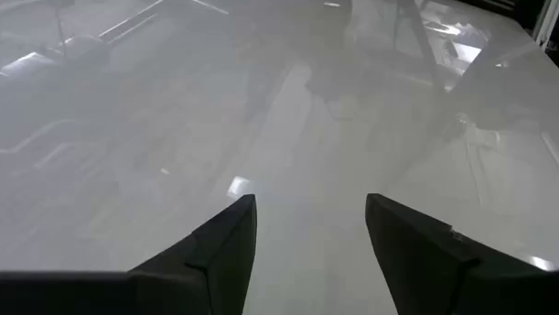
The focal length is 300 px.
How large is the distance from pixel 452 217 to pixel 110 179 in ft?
0.69

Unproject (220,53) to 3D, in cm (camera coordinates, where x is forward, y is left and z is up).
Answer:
(25.5, 5.1, 8.9)

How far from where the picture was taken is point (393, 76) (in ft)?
0.99

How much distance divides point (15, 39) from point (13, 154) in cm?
10.8

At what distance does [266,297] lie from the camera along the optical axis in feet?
0.45

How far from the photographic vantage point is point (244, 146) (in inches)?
7.60

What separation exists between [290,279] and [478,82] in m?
0.33

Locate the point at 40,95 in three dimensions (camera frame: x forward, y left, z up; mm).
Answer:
(182, 147, 38)

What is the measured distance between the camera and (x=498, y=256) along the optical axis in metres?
0.06

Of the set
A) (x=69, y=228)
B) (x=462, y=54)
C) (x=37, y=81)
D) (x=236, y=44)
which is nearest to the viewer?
(x=69, y=228)

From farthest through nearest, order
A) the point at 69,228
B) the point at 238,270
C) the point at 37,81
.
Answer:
the point at 37,81, the point at 69,228, the point at 238,270

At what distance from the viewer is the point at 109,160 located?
16.4cm

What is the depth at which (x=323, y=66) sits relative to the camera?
28.1 cm

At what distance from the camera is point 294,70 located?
0.27 meters

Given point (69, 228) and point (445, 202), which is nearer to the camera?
point (69, 228)

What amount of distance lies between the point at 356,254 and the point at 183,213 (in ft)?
0.31

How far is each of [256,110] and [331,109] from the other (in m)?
0.06

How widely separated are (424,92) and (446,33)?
195 millimetres

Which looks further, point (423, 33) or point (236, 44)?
point (423, 33)

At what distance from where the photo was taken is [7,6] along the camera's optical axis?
0.23 m

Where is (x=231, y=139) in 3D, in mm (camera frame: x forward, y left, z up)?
(194, 32, 12)

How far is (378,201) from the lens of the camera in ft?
0.31

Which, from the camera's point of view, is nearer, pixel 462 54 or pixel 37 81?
pixel 37 81
